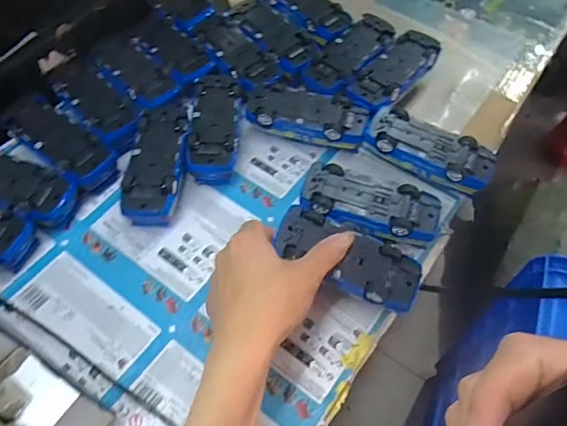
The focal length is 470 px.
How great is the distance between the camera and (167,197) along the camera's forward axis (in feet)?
1.441

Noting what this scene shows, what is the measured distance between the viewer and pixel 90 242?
45.9 centimetres

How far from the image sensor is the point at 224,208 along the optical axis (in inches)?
18.89

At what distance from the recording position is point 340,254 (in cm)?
39.0

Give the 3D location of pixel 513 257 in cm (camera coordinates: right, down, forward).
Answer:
(52.3, 10.1, 107.2)

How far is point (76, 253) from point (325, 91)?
12.38 inches

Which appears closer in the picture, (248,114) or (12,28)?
(248,114)

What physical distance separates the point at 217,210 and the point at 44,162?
0.175m

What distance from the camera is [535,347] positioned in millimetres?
182

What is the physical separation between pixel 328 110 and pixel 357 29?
0.458ft

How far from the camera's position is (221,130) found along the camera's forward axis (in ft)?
1.590

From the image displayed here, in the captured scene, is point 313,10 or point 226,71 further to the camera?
point 313,10

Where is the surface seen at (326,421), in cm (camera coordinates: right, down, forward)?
(3.4, 16.5, 37.2)

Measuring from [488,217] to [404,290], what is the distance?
84.6 centimetres

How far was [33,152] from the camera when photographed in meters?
0.469

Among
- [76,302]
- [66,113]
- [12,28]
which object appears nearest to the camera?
[76,302]

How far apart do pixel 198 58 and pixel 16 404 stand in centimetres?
39.1

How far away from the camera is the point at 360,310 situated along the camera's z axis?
42.0cm

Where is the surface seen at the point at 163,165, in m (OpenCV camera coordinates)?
(-0.117, -0.046, 0.459)

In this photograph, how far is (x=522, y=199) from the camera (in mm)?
1063

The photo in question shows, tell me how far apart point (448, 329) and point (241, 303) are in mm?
956

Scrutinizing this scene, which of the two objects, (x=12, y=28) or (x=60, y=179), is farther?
(x=12, y=28)

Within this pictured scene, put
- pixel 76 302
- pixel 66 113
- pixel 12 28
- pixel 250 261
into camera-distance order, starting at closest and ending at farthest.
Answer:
1. pixel 250 261
2. pixel 76 302
3. pixel 66 113
4. pixel 12 28
